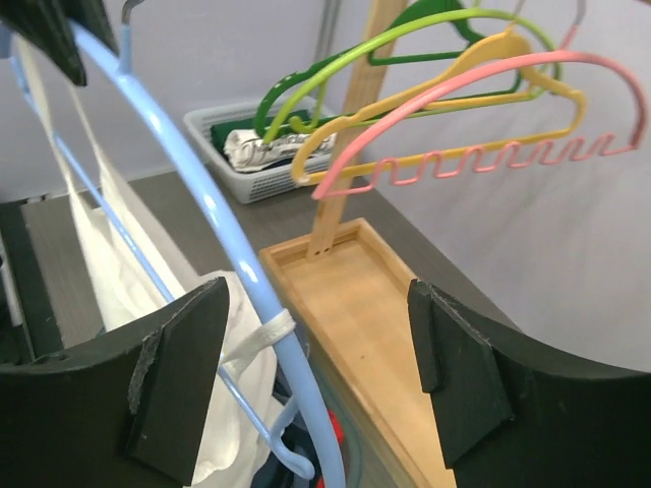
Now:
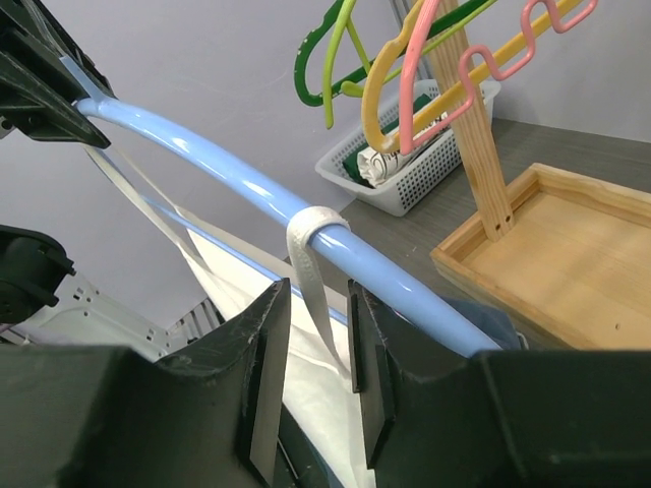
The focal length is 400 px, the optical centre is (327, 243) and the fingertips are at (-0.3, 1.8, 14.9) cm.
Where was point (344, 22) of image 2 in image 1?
[321, 81]
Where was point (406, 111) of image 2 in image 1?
[335, 180]
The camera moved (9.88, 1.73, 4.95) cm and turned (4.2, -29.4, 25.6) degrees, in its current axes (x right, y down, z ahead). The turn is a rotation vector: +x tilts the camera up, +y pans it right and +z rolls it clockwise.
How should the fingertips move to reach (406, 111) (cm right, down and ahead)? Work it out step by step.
Match in image 1: (335, 180)
Lens distortion: small
Corrected for the turn = (335, 180) rotated by (-4.2, 29.4, -25.6) degrees = (526, 156)
Disparity in x = 526 − 406 = 120 px
Pixels from centre = 526 − 327 = 199 px
Depth = (focal length × move right − pixels from centre × move ahead) ÷ disparity = (400 × 9.88 − 199 × 4.95) ÷ 120 = (3952 − 985.05) ÷ 120 = 2966.95 ÷ 120 = 24.7 cm
Right of the camera = (x − centre x) × depth ÷ focal length = (406 − 327) × 24.7 ÷ 400 = 4.9 cm
Down from the camera = (y − centre y) × depth ÷ focal length = (111 − 243) × 24.7 ÷ 400 = -8.2 cm
Offset = (right, down, depth) − fingertips = (4.9, -8.2, 24.7) − (-0.3, 1.8, 14.9) = (5.2, -10.0, 9.8) cm
Would the fingertips close on that exact spot? no
